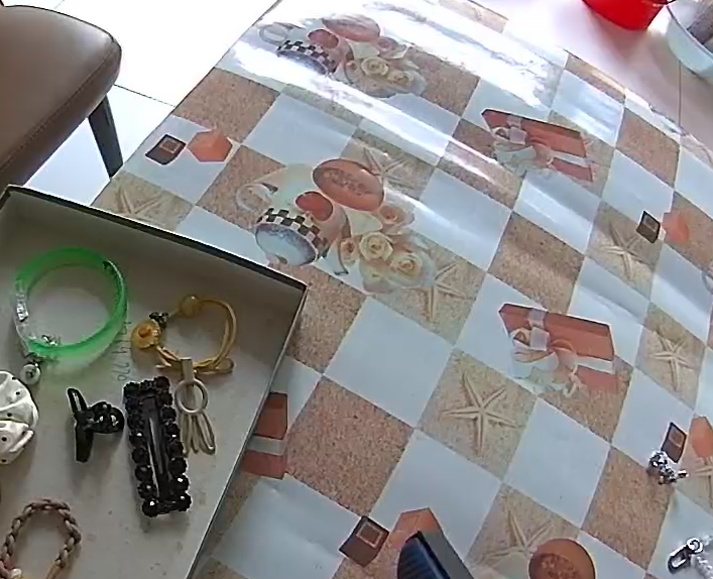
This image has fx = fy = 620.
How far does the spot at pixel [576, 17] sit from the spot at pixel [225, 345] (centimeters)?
It's about 164.4 cm.
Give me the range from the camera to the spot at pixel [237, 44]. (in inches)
19.6 in from the camera.
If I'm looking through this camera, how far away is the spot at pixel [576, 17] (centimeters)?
Looks like 158.6 cm.
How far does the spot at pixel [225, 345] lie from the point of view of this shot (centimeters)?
Depth: 36.1 cm.
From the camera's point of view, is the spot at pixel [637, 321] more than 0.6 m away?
no
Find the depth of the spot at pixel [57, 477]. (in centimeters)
Estimated at 31.3 cm.
